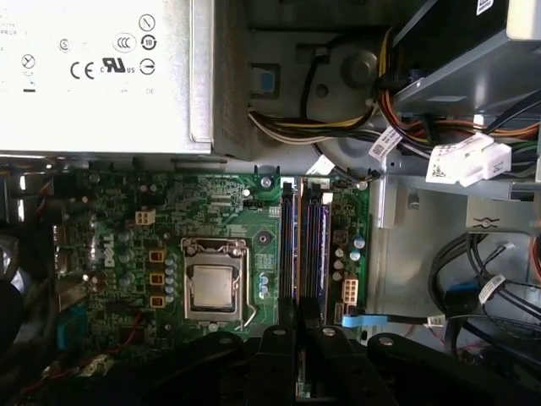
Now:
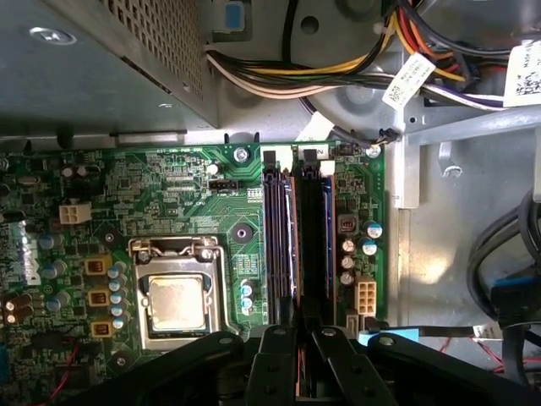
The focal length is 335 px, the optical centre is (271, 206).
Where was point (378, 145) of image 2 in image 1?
[365, 182]
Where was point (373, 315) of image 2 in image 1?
[354, 304]
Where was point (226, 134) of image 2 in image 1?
[255, 166]
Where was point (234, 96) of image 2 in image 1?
[263, 138]
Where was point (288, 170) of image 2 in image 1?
[300, 195]
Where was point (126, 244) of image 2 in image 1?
[179, 241]
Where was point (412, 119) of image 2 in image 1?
[392, 163]
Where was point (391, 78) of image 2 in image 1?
[377, 135]
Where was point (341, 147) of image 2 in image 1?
[338, 182]
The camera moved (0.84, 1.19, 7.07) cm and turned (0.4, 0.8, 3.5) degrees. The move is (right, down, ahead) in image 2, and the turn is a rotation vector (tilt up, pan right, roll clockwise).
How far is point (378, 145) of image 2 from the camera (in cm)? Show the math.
In image 1: (365, 182)
Lens distortion: small
Without the rotation = (365, 182) rotated by (-0.4, -0.8, -3.5) degrees = (358, 179)
Disparity in y = 179 − 145 = 34 px
Pixels from centre = 179 − 206 = -27 px
Depth = (focal length × move down − pixels from centre × move ahead) / disparity = (335 × 1.19 − (-27) × 7.07) / 34 = (398.65 − (-190.89)) / 34 = 589.54 / 34 = 17.3 cm
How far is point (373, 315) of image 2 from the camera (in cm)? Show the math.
In image 1: (354, 304)
Lens distortion: small
Without the rotation = (354, 304) rotated by (-0.4, -0.8, -3.5) degrees = (355, 301)
Disparity in x = 355 − 373 = -18 px
Pixels from centre = 355 − 271 = 84 px
Depth = (focal length × move right − pixels from centre × move ahead) / disparity = (335 × 0.84 − 84 × 7.07) / (-18) = (281.4 − 593.88) / (-18) = -312.48 / (-18) = 17.4 cm
